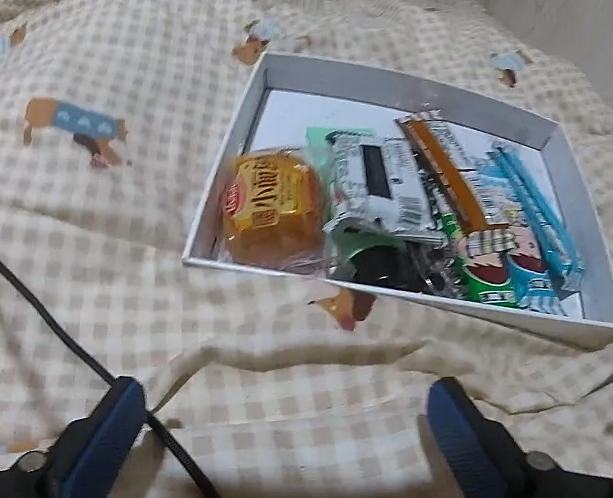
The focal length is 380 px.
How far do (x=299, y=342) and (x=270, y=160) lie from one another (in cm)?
10.1

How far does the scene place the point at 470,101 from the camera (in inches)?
10.97

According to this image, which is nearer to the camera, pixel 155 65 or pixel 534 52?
pixel 155 65

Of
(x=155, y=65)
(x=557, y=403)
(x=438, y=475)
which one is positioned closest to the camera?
(x=438, y=475)

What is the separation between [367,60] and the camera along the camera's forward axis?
31.3 centimetres

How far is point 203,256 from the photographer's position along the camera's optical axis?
18.7 centimetres

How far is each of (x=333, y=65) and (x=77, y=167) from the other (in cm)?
20.1

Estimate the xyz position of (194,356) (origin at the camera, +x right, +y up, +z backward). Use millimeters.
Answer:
(-47, -45, -150)

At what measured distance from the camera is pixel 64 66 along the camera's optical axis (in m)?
0.201

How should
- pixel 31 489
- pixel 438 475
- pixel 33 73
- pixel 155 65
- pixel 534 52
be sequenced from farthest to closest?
pixel 534 52 > pixel 155 65 > pixel 33 73 > pixel 438 475 > pixel 31 489

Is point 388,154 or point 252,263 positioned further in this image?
point 388,154

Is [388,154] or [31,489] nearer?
[31,489]

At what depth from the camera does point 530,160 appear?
0.949 ft

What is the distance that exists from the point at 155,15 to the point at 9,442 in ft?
1.020

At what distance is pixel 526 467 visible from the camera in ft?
0.212

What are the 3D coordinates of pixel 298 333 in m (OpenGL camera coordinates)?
(-0.003, -0.033, -0.149)

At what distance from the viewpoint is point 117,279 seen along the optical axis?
166 millimetres

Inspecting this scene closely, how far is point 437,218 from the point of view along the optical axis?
9.27 inches

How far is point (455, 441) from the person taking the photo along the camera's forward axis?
88 millimetres

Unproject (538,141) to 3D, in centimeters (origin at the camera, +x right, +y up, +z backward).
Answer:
(21.0, 10.0, -29.0)

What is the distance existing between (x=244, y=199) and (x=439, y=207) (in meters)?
0.128

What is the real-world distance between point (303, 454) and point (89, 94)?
0.783 feet

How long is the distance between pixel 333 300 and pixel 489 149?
0.723ft
